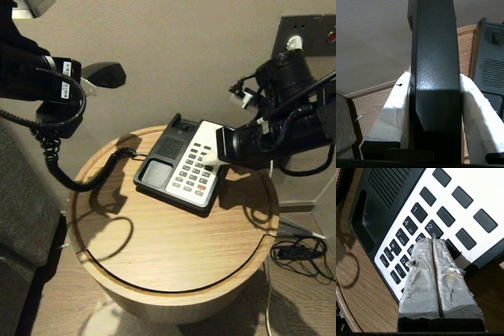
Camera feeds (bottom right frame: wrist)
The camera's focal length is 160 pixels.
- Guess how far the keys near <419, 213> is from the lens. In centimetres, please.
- Around 13.3 cm.
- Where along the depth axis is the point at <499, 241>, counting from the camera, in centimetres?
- Around 9.8 cm.
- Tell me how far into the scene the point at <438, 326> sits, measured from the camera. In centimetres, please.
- Around 6.4 cm.
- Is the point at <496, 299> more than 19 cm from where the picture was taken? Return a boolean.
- False
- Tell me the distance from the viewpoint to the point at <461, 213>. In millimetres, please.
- Around 110 mm.
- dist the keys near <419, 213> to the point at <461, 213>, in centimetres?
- Around 3.7 cm.
